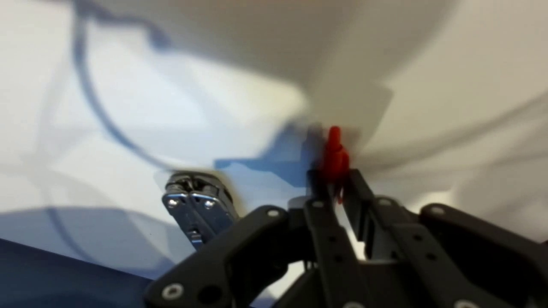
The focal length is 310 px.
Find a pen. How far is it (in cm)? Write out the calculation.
Pixel: (336, 162)
Edge pixels: (321, 161), (348, 167)
Span in the image = sqrt((348 - 321)^2 + (167 - 161)^2) = 28 px
Real span ≈ 1.4 cm
Distance from the camera = focal length * real span / span in the image = 310 * 1.4 / 28 = 15.5 cm
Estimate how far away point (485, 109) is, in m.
0.148
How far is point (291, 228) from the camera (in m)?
0.121
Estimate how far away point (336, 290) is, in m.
0.074
